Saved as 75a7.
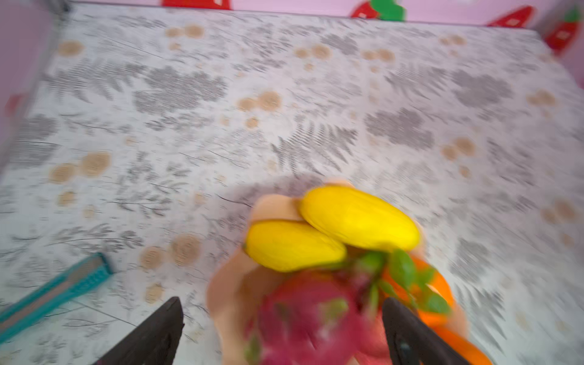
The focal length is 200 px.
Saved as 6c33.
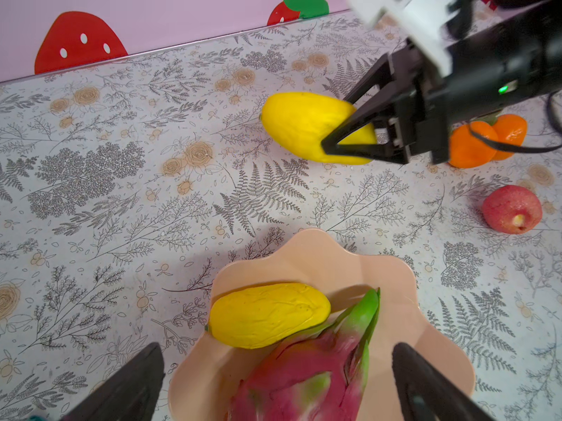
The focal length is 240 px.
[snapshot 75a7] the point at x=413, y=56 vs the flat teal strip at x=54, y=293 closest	flat teal strip at x=54, y=293
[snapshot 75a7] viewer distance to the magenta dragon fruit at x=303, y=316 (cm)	16.3
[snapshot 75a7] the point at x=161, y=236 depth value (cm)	26.0
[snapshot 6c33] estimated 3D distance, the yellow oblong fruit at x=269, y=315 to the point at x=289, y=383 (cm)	5.1
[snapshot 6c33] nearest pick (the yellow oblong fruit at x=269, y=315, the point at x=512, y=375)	yellow oblong fruit at x=269, y=315
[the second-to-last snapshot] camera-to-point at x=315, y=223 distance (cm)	21.7
